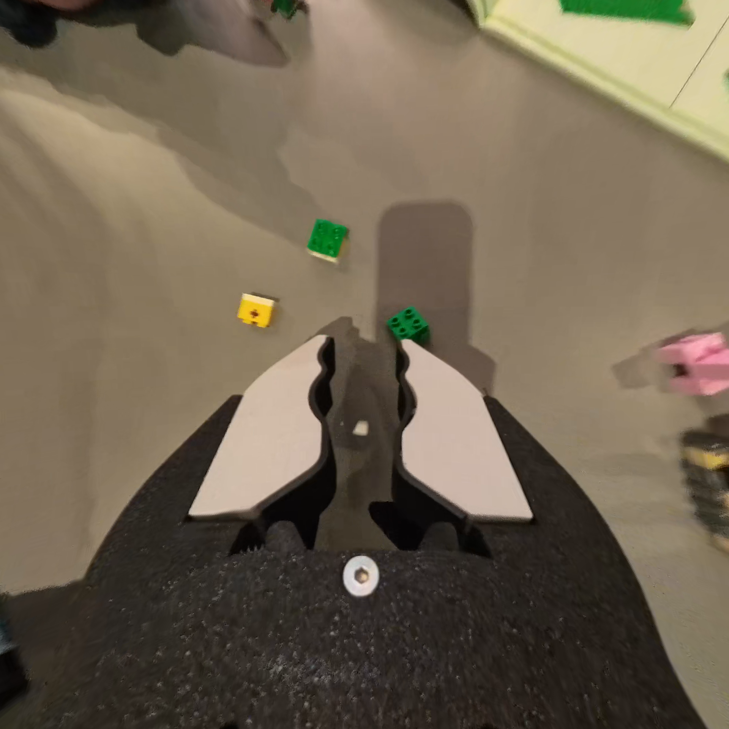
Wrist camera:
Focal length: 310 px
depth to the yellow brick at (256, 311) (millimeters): 159
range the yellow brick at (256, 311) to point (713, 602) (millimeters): 268
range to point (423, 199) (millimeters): 160
